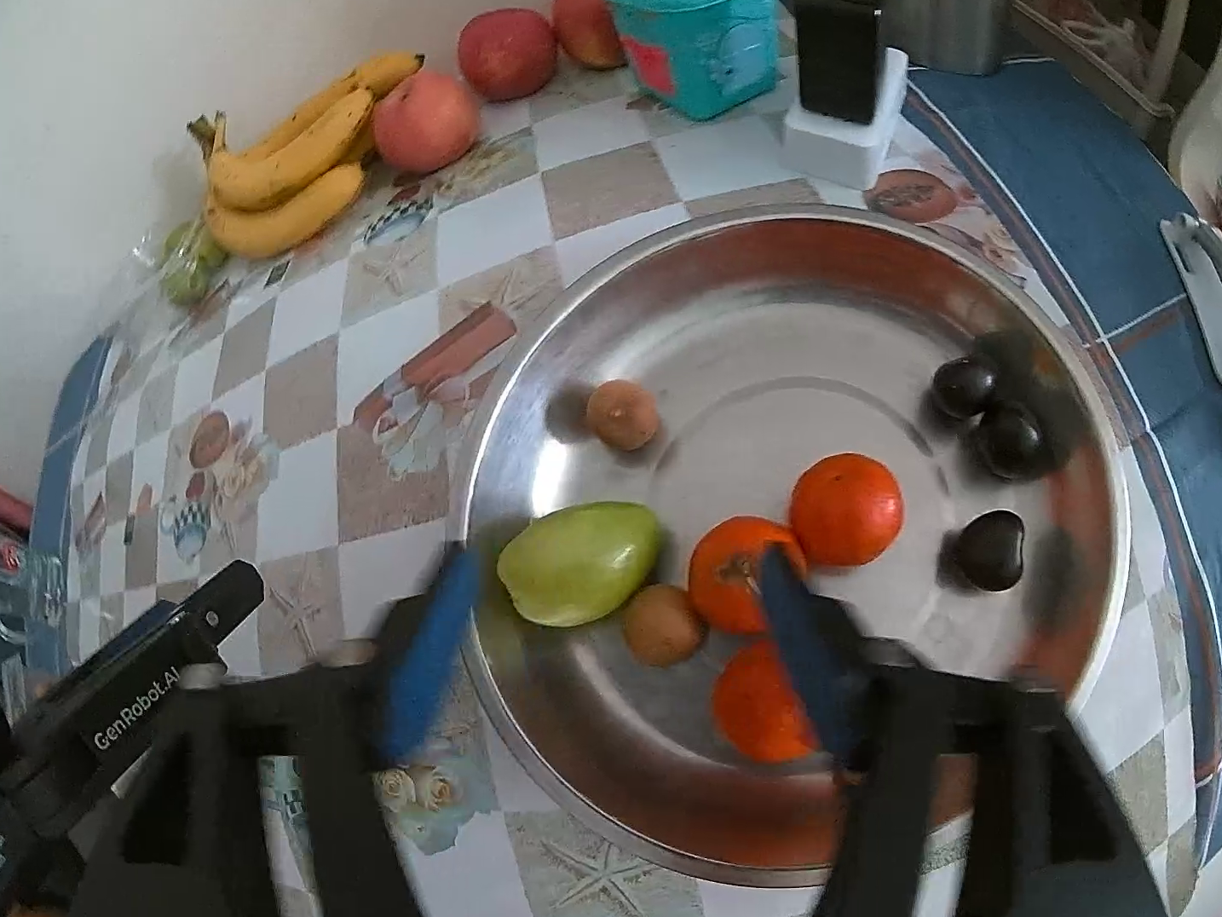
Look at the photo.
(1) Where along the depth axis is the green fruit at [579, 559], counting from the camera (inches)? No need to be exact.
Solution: approximately 6 inches
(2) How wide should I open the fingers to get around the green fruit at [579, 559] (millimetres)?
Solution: approximately 36 millimetres
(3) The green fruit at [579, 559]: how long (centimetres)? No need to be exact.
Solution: approximately 5 centimetres
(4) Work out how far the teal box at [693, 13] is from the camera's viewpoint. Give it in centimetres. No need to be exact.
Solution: approximately 20 centimetres
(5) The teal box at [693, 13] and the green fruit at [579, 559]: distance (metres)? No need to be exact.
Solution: approximately 0.25 metres
